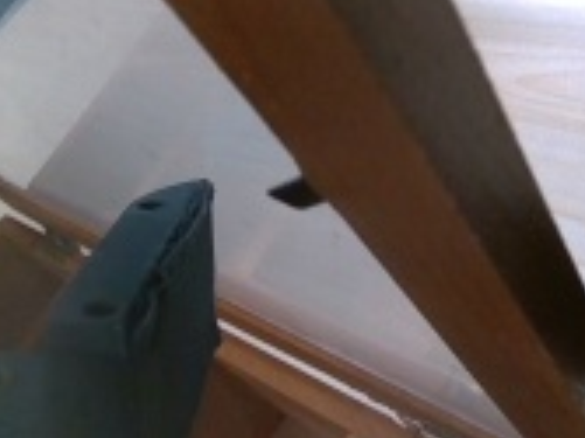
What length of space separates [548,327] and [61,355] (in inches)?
1.86

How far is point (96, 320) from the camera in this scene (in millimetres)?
73

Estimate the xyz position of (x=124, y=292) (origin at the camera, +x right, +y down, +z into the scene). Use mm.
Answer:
(-16, 7, 77)

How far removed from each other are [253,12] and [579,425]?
66 millimetres

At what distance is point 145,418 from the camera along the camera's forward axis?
2.92 inches

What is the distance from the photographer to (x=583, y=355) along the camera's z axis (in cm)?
8.4

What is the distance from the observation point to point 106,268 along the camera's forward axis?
0.08 meters

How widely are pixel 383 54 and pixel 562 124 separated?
0.23m

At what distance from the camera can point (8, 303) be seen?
11.53 inches

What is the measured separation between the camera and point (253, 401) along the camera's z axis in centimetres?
24.2

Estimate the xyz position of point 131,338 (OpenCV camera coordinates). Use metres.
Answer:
(-0.015, 0.011, 0.072)

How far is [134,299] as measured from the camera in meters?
0.08

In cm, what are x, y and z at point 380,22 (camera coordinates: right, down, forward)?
(0.6, -1.3, 4.9)

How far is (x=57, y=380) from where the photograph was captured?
6.8cm

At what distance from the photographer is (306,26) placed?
0.159ft
